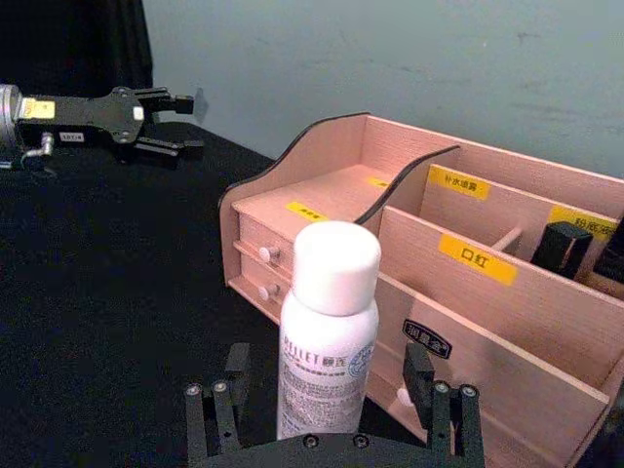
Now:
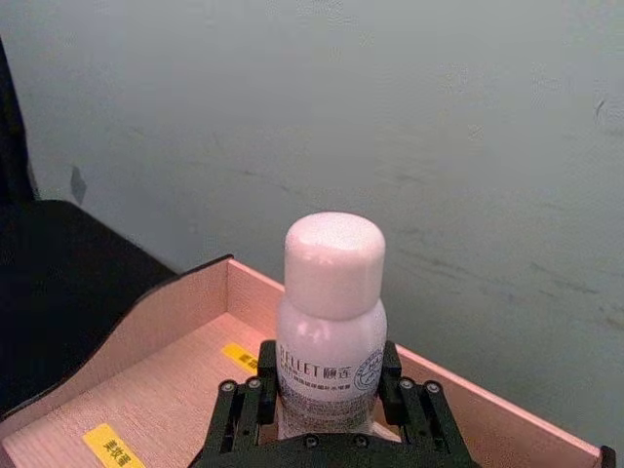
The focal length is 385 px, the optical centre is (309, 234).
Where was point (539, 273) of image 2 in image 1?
out of view
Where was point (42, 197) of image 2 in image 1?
[162, 120]
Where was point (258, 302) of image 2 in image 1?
[392, 146]
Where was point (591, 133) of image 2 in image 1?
out of view
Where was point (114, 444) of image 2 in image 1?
[306, 210]
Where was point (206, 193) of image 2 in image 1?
[328, 88]
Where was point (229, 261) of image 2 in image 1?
[368, 116]
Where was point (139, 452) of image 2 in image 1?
[324, 214]
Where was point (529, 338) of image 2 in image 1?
out of view
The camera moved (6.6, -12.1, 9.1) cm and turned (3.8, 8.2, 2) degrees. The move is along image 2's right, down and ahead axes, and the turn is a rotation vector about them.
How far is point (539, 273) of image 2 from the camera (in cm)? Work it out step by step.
In image 1: out of view, so can't triangulate
Depth ≈ 25.6 cm
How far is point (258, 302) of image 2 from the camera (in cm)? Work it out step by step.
In image 1: (392, 146)
Lens distortion: small
Without the rotation = (392, 146) rotated by (-3.8, -8.2, -2) degrees = (332, 172)
Parallax in y = 172 - 302 = -130 px
Pixels from centre = 172 - 234 = -62 px
Depth = (focal length · move down - pixels from centre · move ahead) / parallax = (385 · (-12.1) - (-62) · 9.1) / (-130) = (-4658.5 - (-564.2)) / (-130) = -4094.3 / (-130) = 31.5 cm
